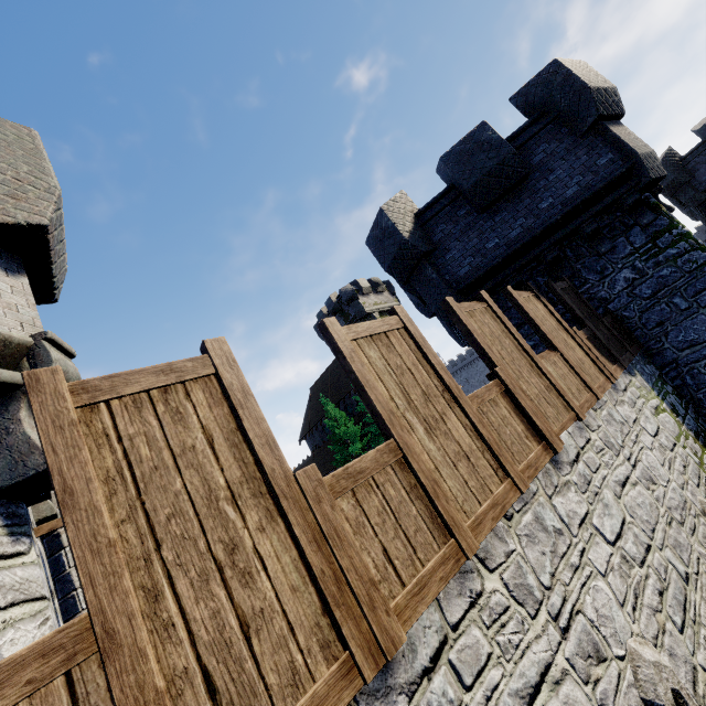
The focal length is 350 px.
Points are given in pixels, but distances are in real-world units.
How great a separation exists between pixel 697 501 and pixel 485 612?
4.84 metres

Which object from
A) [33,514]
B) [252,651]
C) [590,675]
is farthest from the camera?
[33,514]

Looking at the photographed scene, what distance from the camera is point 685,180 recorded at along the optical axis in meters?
19.5

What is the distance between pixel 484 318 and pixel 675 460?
12.8 feet

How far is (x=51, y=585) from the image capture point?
152 inches

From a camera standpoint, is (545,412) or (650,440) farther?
(650,440)

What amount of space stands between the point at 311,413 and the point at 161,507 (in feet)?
151

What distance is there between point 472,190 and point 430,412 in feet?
24.8

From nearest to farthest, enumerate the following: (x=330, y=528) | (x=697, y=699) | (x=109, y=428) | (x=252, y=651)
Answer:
(x=252, y=651) → (x=109, y=428) → (x=330, y=528) → (x=697, y=699)

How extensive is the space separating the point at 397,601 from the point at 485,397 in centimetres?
229

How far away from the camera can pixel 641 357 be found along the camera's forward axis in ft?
25.1

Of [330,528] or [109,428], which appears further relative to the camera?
[330,528]

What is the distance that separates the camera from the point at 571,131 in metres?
8.52

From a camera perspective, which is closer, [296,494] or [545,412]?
[296,494]

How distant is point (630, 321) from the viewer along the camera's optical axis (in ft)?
26.6

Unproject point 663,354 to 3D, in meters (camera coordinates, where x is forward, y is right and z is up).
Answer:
(7.83, 6.89, -0.04)

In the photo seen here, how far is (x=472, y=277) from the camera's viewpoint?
29.5ft

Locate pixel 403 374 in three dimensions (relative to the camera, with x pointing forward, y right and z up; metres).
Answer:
(3.40, 0.48, -0.21)

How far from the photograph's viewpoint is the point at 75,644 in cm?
142

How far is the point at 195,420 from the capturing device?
2176mm

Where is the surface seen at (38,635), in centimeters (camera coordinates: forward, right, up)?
(276, -246, -221)

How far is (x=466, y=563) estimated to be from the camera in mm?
2584

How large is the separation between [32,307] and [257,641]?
4.08m
